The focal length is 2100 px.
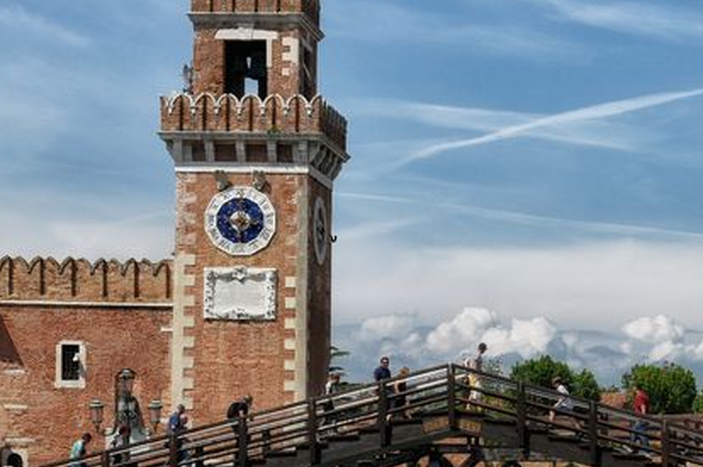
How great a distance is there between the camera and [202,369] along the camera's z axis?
4892 centimetres

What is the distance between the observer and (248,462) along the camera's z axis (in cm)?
3591

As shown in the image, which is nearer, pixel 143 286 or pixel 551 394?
pixel 551 394

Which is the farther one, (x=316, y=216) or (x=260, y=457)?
(x=316, y=216)

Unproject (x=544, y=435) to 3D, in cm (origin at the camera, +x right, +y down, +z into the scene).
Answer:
(322, 337, 3487)

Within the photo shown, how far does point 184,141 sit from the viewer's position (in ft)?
161

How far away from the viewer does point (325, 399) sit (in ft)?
117

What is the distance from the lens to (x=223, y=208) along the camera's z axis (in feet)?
162

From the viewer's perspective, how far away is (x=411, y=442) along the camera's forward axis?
116 ft

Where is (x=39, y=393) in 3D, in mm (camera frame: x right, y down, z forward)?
(-7645, 3923, 51707)

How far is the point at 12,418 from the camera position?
2028 inches

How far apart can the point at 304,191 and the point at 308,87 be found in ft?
10.1

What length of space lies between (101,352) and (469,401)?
18.2 metres

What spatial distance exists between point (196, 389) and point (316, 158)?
609cm

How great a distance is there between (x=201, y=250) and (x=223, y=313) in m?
1.56

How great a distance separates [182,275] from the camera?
49078 millimetres

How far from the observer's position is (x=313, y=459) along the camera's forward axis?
35528mm

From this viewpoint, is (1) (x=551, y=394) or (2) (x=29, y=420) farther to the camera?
(2) (x=29, y=420)

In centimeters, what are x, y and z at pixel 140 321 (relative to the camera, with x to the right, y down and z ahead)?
(-516, 216, 5140)

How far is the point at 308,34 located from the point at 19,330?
10188 millimetres

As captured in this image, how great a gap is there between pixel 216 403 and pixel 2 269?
7.25m
